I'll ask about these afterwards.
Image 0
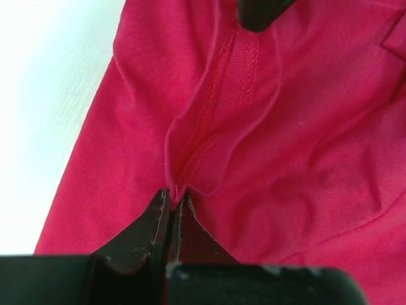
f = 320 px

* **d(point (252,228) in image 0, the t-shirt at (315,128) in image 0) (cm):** 6
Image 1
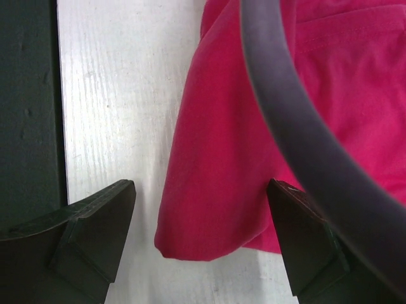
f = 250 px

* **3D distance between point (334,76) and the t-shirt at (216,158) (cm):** 12
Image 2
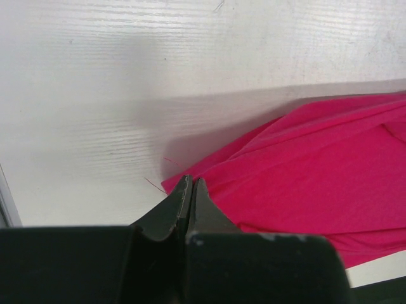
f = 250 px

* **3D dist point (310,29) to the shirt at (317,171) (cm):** 15
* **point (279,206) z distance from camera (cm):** 28
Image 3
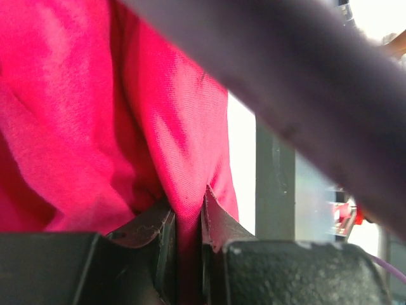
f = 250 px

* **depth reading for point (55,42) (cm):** 10
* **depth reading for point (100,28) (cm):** 12
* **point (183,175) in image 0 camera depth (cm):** 16
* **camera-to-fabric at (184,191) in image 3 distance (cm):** 11
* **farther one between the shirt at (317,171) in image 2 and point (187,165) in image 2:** shirt at (317,171) in image 2
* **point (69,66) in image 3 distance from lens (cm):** 11
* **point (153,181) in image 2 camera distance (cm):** 24
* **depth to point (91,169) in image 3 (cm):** 11
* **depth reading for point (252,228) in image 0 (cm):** 16
